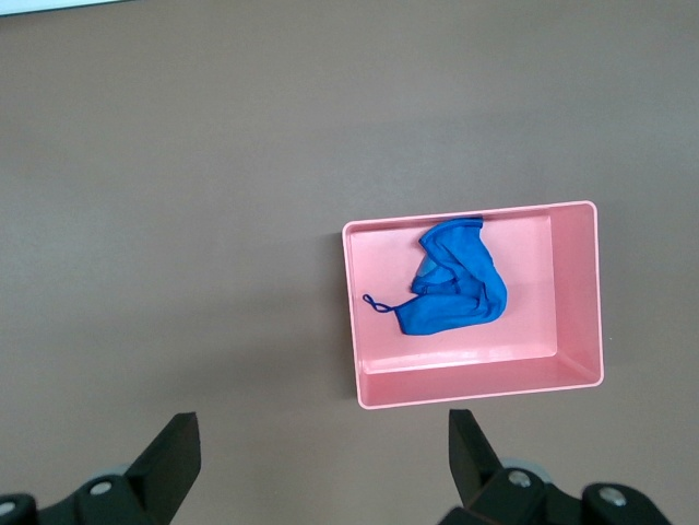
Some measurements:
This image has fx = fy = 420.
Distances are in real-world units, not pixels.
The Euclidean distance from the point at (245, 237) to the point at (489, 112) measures 401 millimeters.
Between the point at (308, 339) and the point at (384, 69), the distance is 409 millimeters.
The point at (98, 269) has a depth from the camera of 622 millimeters.
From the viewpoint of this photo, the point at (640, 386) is 649 millimeters away.
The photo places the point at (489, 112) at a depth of 611 millimeters.
